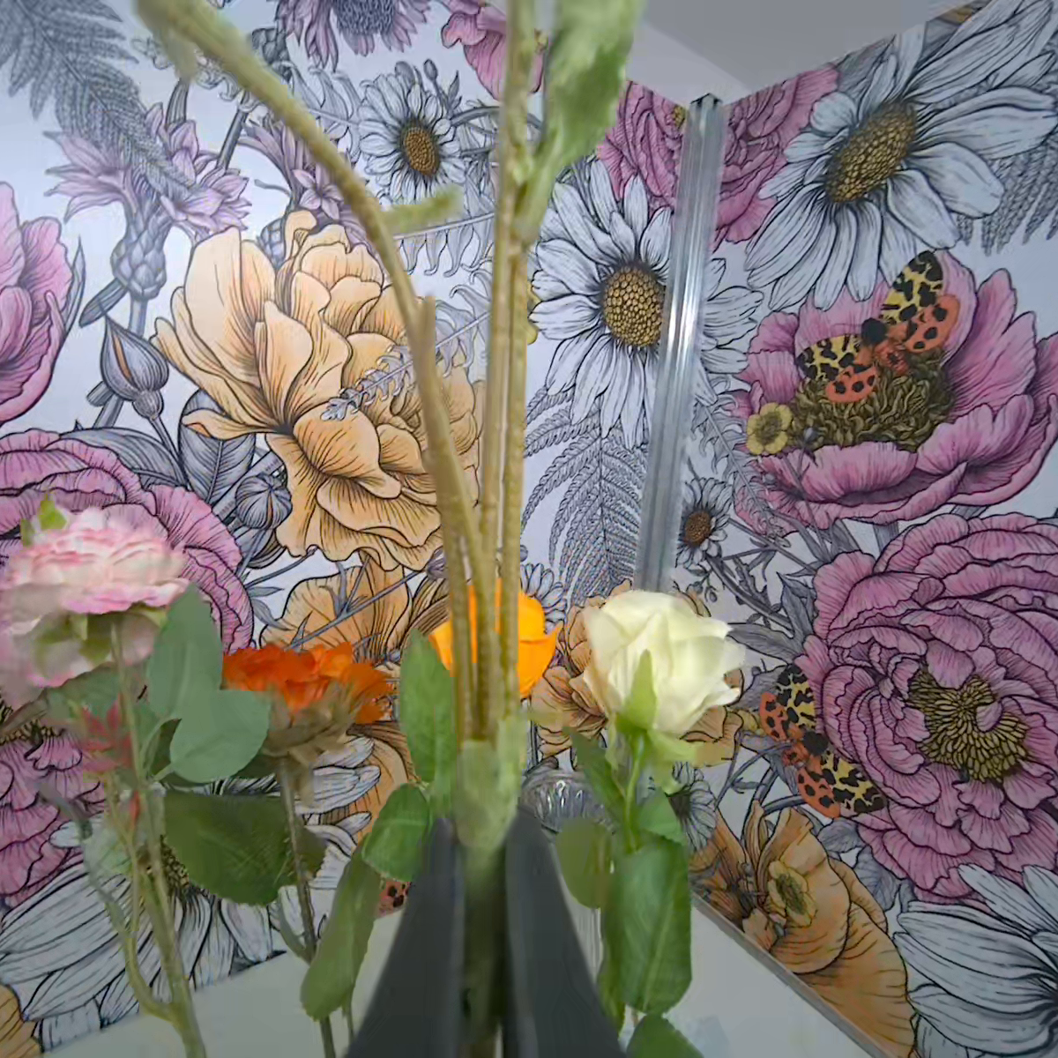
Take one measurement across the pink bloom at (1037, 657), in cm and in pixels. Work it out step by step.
Physical span ≈ 28.5 cm
Endpoints: (1029, 865), (1043, 523)
Span in the image = √((1043 - 1029)² + (865 - 523)²) = 342 px
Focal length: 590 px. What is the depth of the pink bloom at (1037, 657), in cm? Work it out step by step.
Distance = focal length × physical span / span in the image = 590 × 28.5 / 342 = 49.2 cm
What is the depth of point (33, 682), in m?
0.234
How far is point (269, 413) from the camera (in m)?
0.558
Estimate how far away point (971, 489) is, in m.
0.563
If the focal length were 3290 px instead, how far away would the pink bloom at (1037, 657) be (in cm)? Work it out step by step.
Distance = focal length × physical span / span in the image = 3290 × 28.5 / 342 = 274.2 cm
